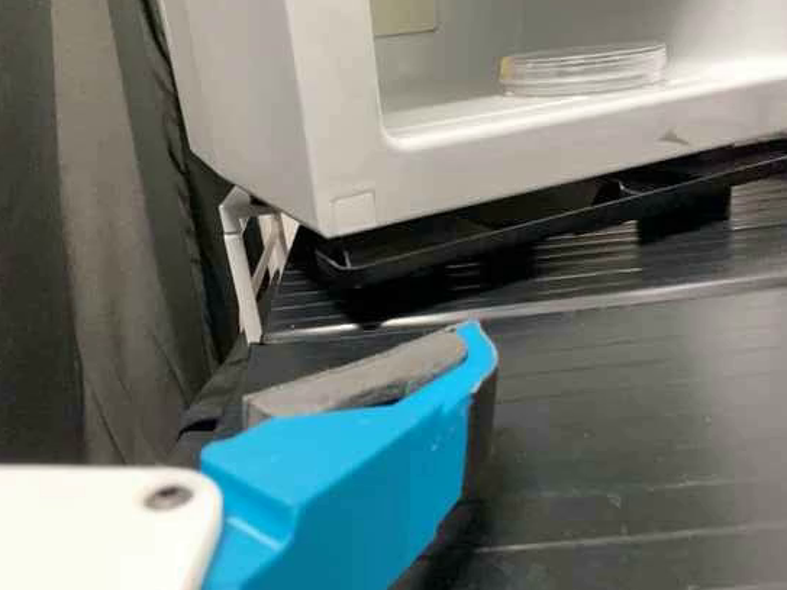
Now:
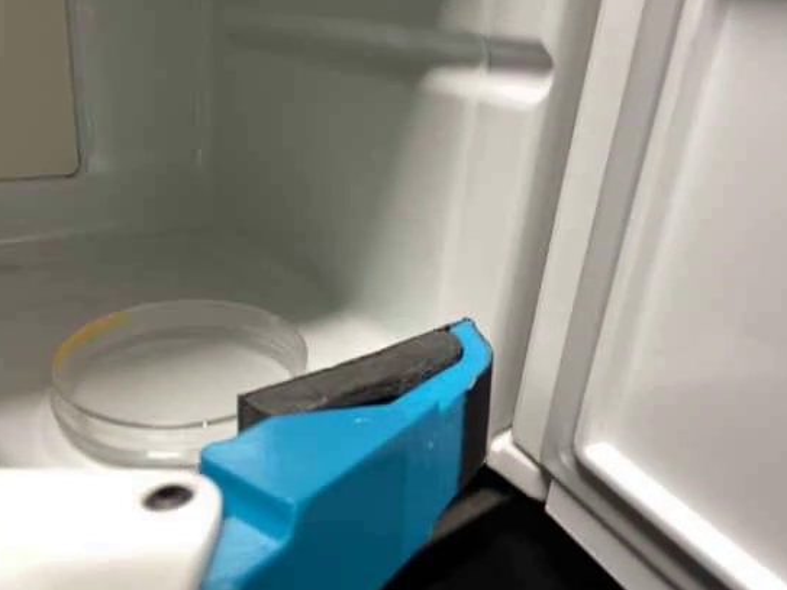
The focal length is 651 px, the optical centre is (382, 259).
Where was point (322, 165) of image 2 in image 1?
out of view
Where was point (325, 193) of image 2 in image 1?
out of view
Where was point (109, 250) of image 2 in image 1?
[463, 73]
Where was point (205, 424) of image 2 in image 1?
[609, 69]
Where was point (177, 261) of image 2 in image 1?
hidden
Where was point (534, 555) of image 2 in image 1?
out of view
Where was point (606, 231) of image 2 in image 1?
out of view
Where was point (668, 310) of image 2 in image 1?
out of view
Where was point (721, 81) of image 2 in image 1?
out of view
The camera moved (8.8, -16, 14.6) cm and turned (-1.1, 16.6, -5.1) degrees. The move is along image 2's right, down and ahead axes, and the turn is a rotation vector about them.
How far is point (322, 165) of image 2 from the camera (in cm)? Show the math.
Match in image 1: out of view, so can't triangulate
Depth ≈ 34.0 cm
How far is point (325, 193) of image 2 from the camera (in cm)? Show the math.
Match in image 1: out of view, so can't triangulate
Depth ≈ 34.3 cm
